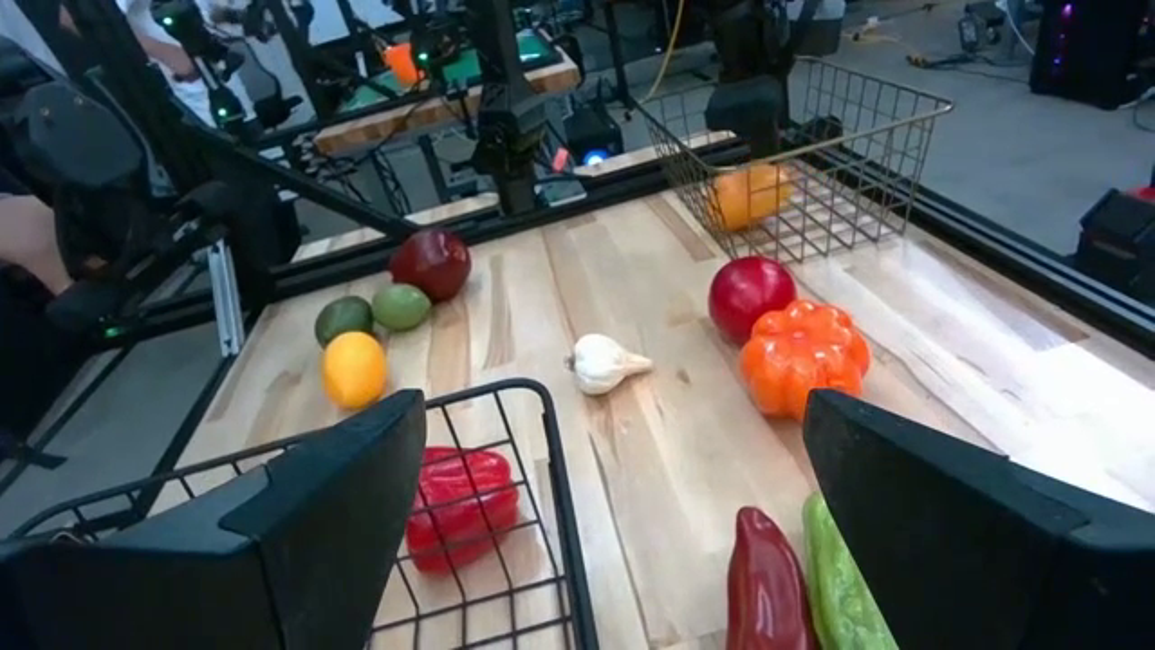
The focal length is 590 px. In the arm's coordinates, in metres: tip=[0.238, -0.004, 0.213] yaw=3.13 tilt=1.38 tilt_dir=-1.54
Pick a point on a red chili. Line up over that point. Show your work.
Red chili: at (764, 544)
Where the gripper would land: below the picture
Gap right in the picture ≈ 0.041 m
Gap up in the picture ≈ 0.104 m
Picture right, in the arm's axes = (cos(yaw), sin(yaw)) = (cos(3.13), sin(3.13)) = (-1.000, 0.012)
Picture up, in the arm's axes = (-sin(yaw), cos(yaw)) = (-0.012, -1.000)
Move = gap right × picture right + gap up × picture up = 0.041 × (-1.000, 0.012) + 0.104 × (-0.012, -1.000) = (-0.042, -0.104) m
Target = tip + move = (0.238, -0.004) + (-0.042, -0.104) = (0.196, -0.108) m
Distance to move = √((-0.042)² + (-0.104)²) = 0.112 m
Lined up already (within 0.02 m)? 0.112 ≥ 0.02, so no
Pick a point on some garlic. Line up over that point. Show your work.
Garlic: at (600, 362)
Where the gripper would land: below the picture
Gap right in the picture ≈ -0.035 m
Gap up in the picture ≈ 0.278 m
Picture right, in the arm's axes = (cos(yaw), sin(yaw)) = (cos(3.13), sin(3.13)) = (-1.000, 0.012)
Picture up, in the arm's axes = (-sin(yaw), cos(yaw)) = (-0.012, -1.000)
Move = gap right × picture right + gap up × picture up = -0.035 × (-1.000, 0.012) + 0.278 × (-0.012, -1.000) = (0.032, -0.278) m
Target = tip + move = (0.238, -0.004) + (0.032, -0.278) = (0.270, -0.282) m
Distance to move = √(0.032² + (-0.278)²) = 0.280 m
Lined up already (within 0.02 m)? 0.280 ≥ 0.02, so no
